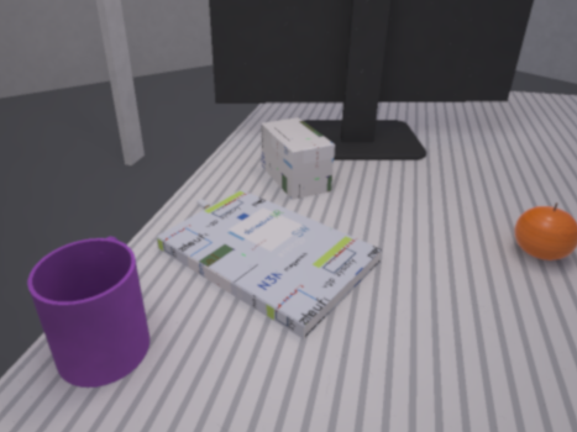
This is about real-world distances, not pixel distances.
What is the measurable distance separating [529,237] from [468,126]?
42.7cm

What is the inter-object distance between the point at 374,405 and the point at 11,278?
4.985 feet

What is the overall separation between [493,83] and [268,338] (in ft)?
1.974

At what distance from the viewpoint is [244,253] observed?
0.502 m

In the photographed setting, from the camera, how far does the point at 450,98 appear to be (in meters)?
0.778

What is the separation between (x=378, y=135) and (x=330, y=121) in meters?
0.106

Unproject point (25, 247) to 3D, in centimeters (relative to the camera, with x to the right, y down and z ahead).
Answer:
(-100.4, 12.2, 163.8)

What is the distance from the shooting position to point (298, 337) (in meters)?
0.427

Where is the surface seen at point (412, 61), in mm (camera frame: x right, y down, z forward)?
(204, -257, 741)

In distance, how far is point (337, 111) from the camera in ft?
3.128

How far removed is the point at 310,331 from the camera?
433 mm

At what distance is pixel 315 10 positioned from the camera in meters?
0.692

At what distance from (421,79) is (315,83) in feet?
0.584

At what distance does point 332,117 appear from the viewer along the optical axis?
3.023 ft

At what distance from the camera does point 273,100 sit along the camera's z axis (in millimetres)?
770

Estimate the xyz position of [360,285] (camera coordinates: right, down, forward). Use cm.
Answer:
(7.5, 7.4, 49.1)

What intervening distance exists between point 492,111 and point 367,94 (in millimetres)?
365

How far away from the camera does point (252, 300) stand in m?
0.452
